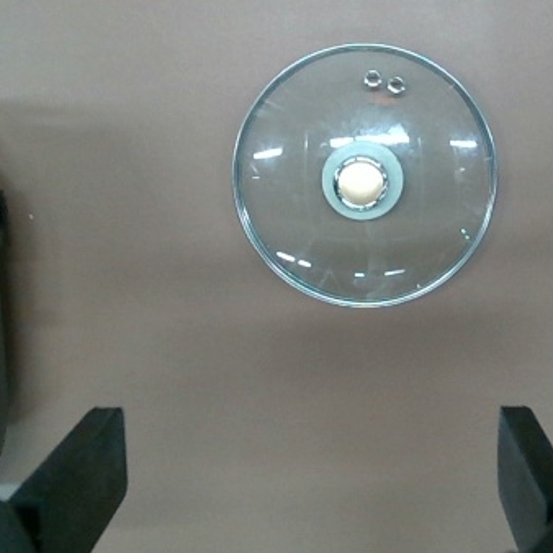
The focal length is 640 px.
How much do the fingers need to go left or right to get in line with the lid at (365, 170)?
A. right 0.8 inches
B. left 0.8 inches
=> A. right 0.8 inches
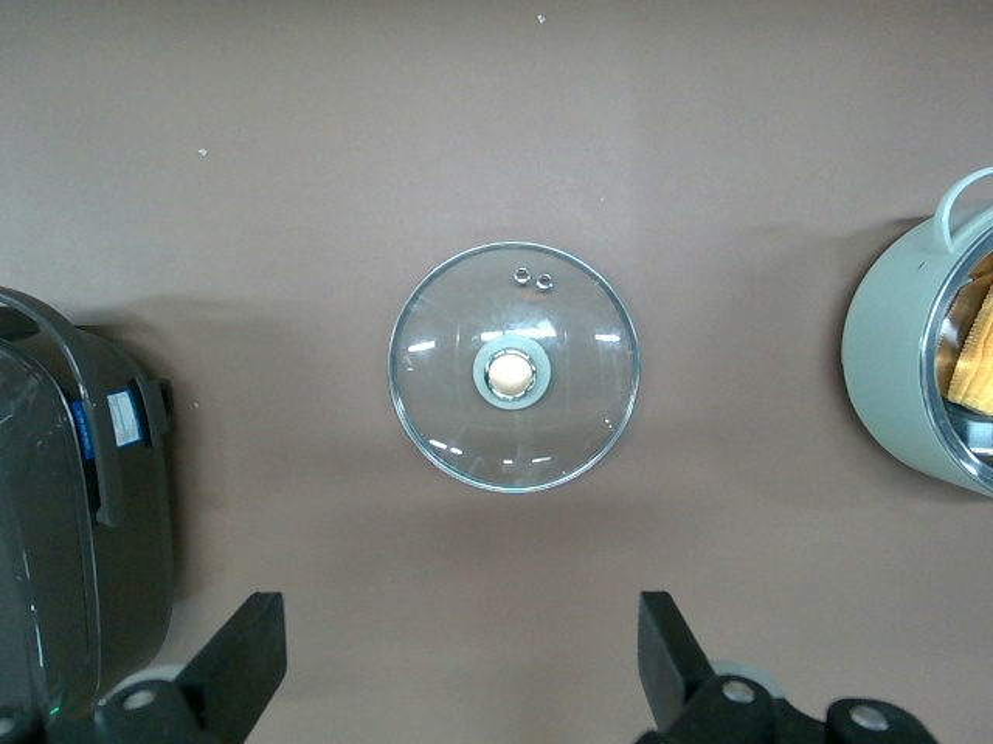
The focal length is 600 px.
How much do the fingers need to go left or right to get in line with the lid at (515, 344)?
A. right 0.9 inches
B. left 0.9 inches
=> A. right 0.9 inches
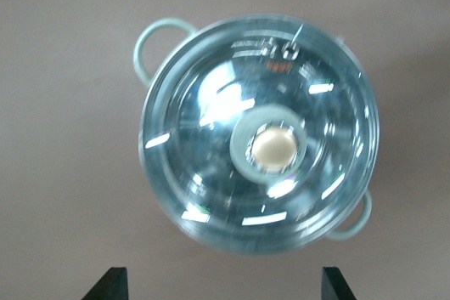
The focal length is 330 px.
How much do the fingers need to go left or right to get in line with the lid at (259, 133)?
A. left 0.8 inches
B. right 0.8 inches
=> B. right 0.8 inches
